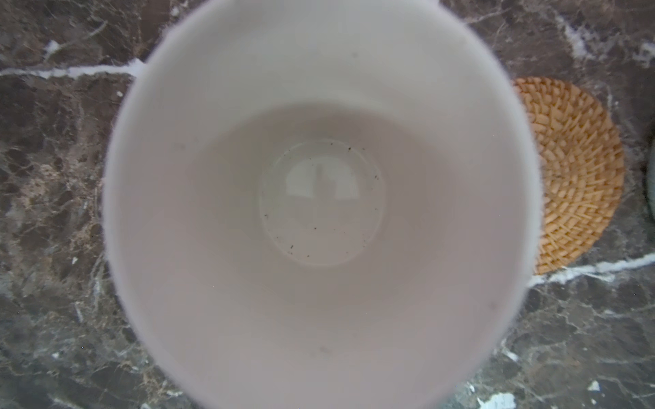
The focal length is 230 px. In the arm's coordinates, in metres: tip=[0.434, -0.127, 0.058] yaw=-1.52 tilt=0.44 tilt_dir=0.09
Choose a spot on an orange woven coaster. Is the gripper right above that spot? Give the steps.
Orange woven coaster: pixel (576, 132)
Where the gripper would land: (318, 289)
Gap right in the picture: about 0.146 m
Gap up in the picture: about 0.087 m
Picture right, in the arm's axes = (cos(yaw), sin(yaw)) = (cos(-1.52), sin(-1.52)) = (0.051, -0.999)
Picture up, in the arm's axes = (-sin(yaw), cos(yaw)) = (0.999, 0.051)
Move = gap right * picture right + gap up * picture up = 0.146 * (0.051, -0.999) + 0.087 * (0.999, 0.051) = (0.094, -0.141) m
New position = tip + move = (0.434, -0.127) + (0.094, -0.141) = (0.528, -0.268) m
Distance to move = sqrt(0.094^2 + (-0.141)^2) = 0.169 m
Lined up (within 0.02 m)? 0.169 >= 0.02, so no
